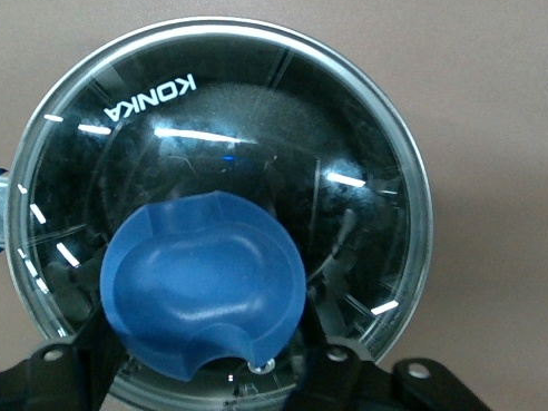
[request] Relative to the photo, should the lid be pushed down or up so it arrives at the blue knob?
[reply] down
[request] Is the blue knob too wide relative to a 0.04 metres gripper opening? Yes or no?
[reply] yes
